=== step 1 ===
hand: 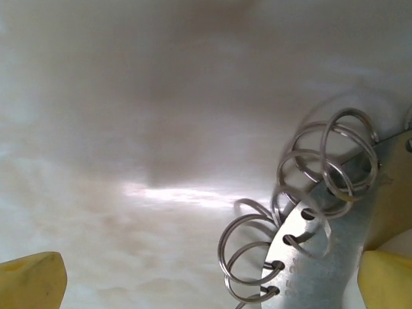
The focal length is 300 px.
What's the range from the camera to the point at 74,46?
About 96mm
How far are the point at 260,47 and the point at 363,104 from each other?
About 31mm
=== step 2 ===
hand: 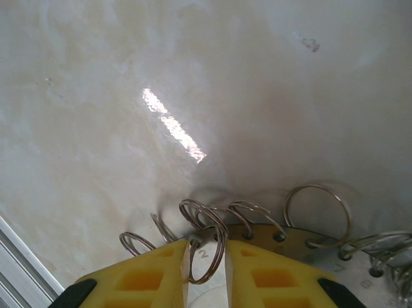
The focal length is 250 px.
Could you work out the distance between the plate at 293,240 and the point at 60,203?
About 112mm
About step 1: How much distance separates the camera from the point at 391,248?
About 90mm
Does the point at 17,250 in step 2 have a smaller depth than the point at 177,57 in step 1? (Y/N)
N
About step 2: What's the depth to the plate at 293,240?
About 92mm
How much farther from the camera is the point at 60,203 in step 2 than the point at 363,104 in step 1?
50mm
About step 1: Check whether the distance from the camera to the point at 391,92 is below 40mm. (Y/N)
N
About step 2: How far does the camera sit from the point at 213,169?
About 99mm
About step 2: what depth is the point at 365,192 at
About 86mm
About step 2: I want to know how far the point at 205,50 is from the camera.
About 88mm
